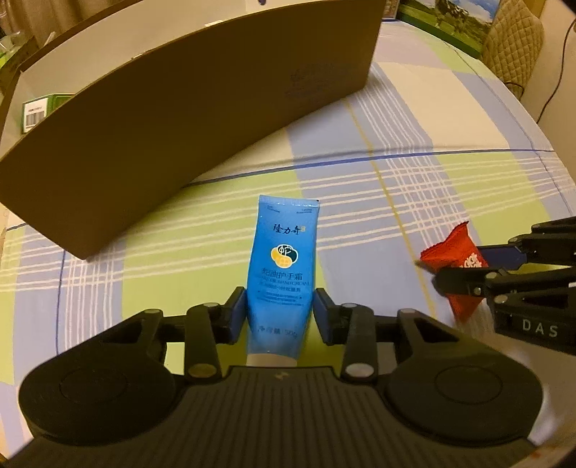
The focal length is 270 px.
How far into the scene is the spot at (368, 201), counting from the camera?
20.3 cm
Which object lies further away from the lens, the spot at (95, 392) or the spot at (62, 319)?
the spot at (62, 319)
camera to the spot at (101, 179) distance pls
14.0 cm
Relative to the spot at (436, 316), how far back does the spot at (238, 156) sit?
6.1 cm
Please verify whether the lens is less than 20 cm from the spot at (244, 49). (yes/no)
yes
